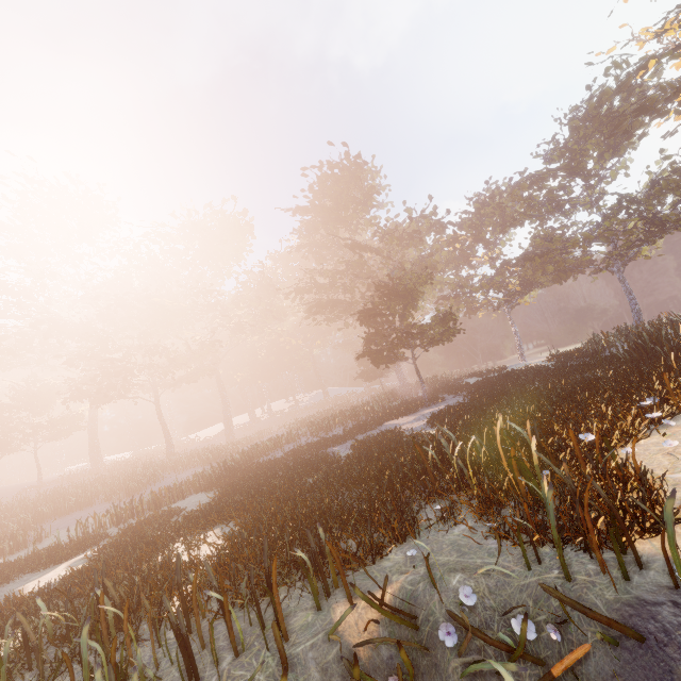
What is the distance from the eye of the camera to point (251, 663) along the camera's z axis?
4.12 m

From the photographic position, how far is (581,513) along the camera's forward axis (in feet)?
13.4

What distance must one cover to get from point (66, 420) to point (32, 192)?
98.0 feet

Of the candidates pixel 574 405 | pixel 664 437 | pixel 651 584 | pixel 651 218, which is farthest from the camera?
pixel 651 218

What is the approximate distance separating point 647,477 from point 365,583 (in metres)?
4.64

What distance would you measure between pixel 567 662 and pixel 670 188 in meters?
31.0

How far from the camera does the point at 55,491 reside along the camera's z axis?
109ft

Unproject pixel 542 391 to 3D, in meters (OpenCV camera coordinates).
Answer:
(7.73, 1.94, 13.05)

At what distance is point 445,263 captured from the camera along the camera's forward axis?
3750 cm

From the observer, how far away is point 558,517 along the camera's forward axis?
4609 millimetres

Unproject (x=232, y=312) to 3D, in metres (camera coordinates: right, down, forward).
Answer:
(-16.51, -4.31, 52.06)

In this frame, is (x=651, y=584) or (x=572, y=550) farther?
(x=572, y=550)

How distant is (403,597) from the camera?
458cm

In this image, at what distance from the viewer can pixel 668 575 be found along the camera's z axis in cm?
341

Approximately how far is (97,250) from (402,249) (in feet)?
161

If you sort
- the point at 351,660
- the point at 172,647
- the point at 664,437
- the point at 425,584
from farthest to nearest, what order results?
the point at 664,437
the point at 172,647
the point at 425,584
the point at 351,660

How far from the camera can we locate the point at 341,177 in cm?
3600

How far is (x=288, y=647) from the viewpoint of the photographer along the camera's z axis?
4207 mm

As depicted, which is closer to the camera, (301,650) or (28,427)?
(301,650)

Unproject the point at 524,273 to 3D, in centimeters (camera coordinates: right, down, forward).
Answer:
(1816, -658, 3369)

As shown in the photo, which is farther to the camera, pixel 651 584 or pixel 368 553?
pixel 368 553

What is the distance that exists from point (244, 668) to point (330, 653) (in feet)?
3.42

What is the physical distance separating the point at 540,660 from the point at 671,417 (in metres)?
6.04
